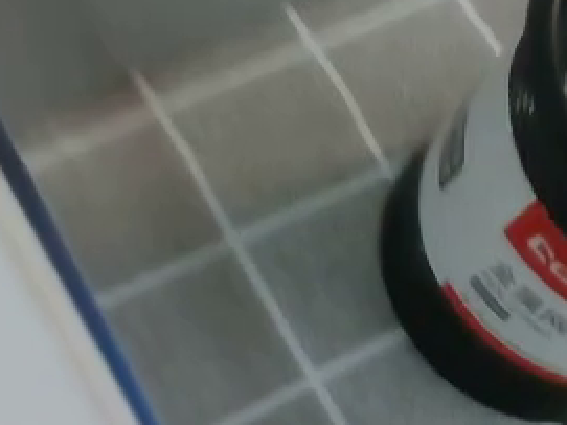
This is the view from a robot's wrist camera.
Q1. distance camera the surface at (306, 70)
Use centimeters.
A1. 34.8

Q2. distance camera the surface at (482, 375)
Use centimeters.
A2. 30.4

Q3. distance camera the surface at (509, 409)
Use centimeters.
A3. 31.3

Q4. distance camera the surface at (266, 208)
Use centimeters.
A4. 32.8

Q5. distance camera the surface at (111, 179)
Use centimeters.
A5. 32.2

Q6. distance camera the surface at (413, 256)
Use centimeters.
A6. 30.8

